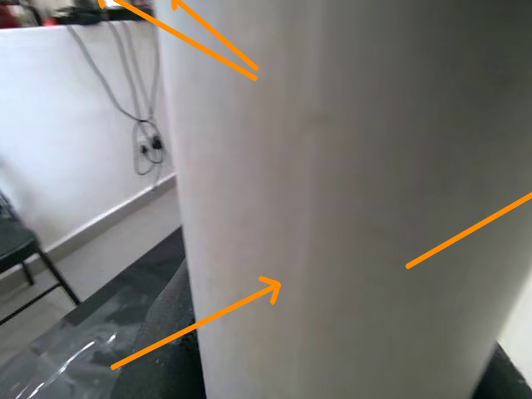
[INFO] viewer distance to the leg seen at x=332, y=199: 4.8 centimeters
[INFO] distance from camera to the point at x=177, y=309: 7.0 centimeters
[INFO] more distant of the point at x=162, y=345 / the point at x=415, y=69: The point at x=162, y=345
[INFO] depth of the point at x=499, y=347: 6.3 centimeters
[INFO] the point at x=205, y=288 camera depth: 6.3 centimeters
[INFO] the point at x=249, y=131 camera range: 4.9 centimeters
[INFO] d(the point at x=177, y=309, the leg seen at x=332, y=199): 4.2 centimeters
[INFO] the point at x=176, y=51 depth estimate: 5.1 centimeters
